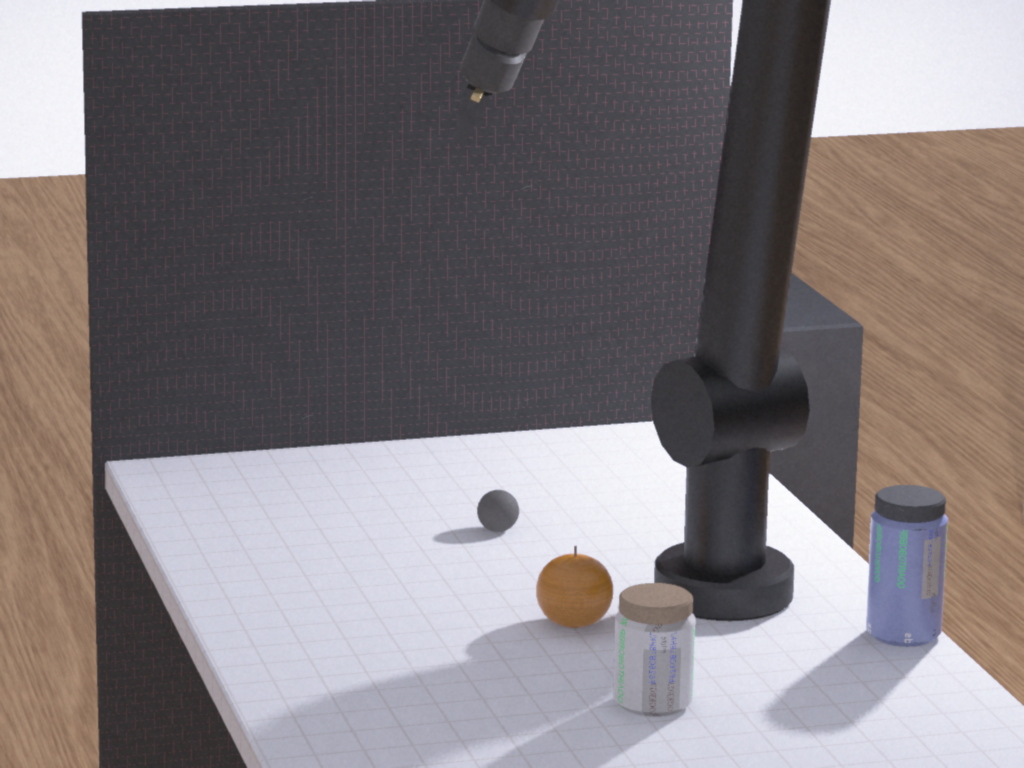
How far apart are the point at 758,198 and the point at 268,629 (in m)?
0.562

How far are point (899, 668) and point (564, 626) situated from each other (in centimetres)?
29.3

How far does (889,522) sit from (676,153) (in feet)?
2.187

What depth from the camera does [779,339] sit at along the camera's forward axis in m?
2.920

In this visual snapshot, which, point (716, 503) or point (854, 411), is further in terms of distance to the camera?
point (854, 411)

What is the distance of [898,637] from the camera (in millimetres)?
2898

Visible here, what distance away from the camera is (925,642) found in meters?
2.906

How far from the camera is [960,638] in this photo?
4.766m

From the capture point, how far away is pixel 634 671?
8.983 feet

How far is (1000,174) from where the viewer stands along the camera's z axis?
7.443m

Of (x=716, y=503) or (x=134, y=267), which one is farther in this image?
(x=134, y=267)

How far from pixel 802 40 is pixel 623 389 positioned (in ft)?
2.510

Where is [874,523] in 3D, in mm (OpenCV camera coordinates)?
(310, 119, 2890)

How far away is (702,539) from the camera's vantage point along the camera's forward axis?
2.967 m

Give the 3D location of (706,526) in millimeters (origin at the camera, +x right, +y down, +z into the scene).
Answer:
(170, 125, 2962)

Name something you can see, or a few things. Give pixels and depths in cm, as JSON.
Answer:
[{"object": "ball", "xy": [498, 510], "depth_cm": 314.8}]

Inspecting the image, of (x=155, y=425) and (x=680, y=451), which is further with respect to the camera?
(x=155, y=425)

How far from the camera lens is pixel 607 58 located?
337.3 centimetres
